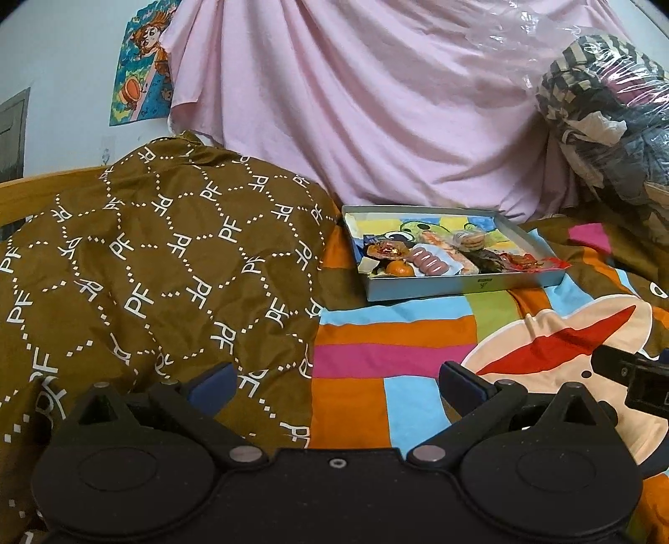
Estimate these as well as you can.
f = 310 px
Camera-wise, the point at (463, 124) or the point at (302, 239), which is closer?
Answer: The point at (302, 239)
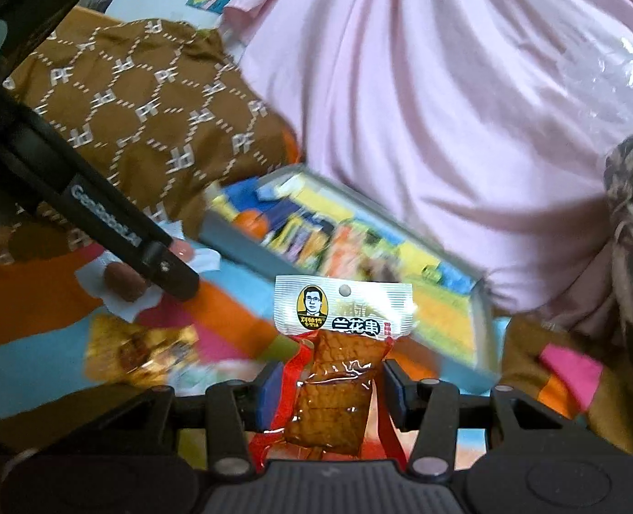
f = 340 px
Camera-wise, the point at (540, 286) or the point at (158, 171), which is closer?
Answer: The point at (158, 171)
